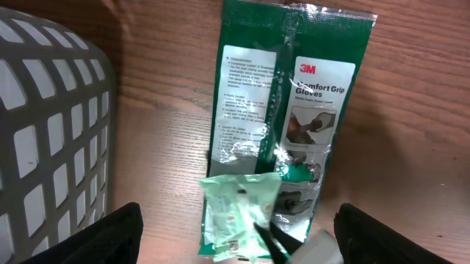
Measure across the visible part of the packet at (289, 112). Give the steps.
Actual span ≈ 13.7 cm
Opposite edges: (215, 89), (338, 128)
Apparent span = √((338 - 215)² + (128 - 89)²) = 129 px
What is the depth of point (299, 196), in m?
0.28
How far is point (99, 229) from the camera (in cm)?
7.2
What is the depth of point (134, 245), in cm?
9.4
